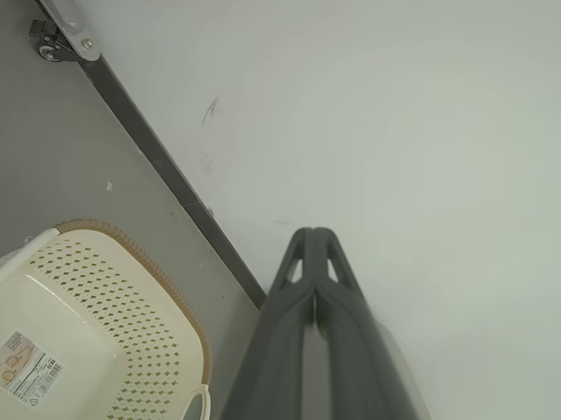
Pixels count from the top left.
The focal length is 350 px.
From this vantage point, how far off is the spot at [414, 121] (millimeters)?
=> 403 millimeters.
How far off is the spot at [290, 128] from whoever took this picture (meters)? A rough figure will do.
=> 0.46 meters.
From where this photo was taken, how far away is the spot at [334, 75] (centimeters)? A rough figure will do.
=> 40 centimeters.
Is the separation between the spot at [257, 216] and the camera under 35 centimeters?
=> No.
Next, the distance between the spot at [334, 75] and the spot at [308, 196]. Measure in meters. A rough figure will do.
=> 0.19 meters.
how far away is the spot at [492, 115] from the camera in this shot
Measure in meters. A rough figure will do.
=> 0.37 meters.
